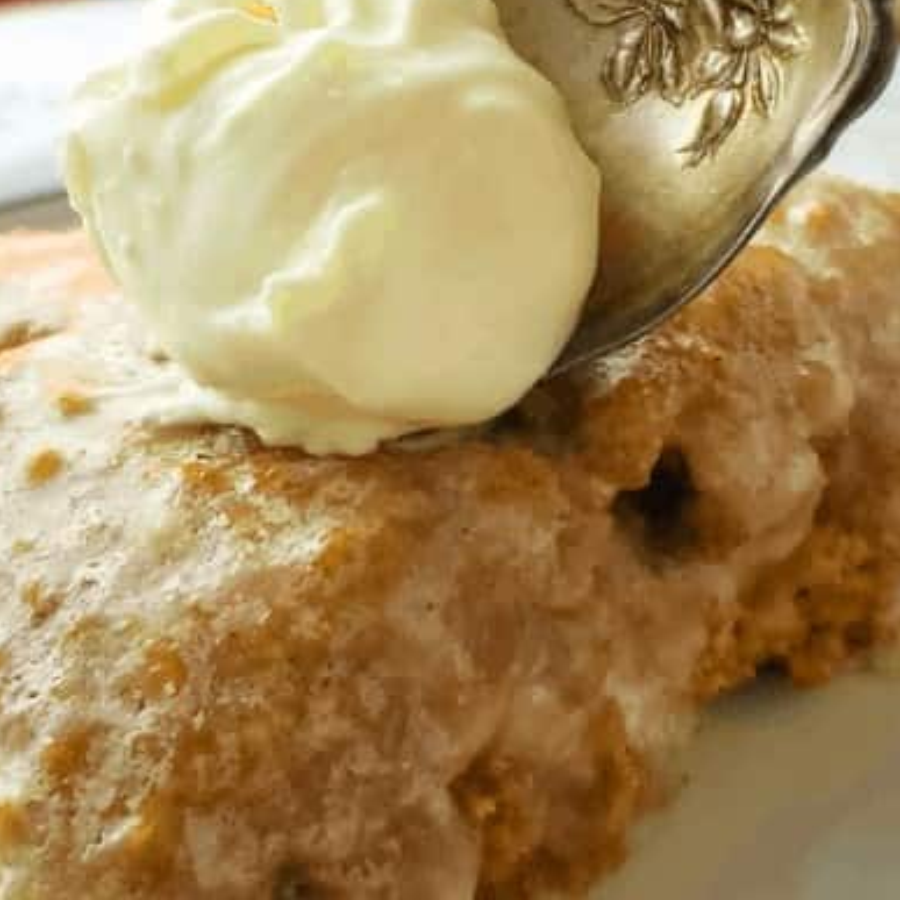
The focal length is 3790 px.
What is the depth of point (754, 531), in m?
0.319
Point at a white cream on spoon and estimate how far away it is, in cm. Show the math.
Pixel: (336, 191)
Endpoints: (154, 1), (526, 387)
Size in the image = √((526 − 154)² + (387 − 1)²) = 536 px
True size ≈ 4.3 cm
Distance from the camera = focal length × true size / size in the image = 3790 × 4.3 / 536 = 30.4 cm
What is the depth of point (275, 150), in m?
0.306
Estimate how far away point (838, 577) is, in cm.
32.7
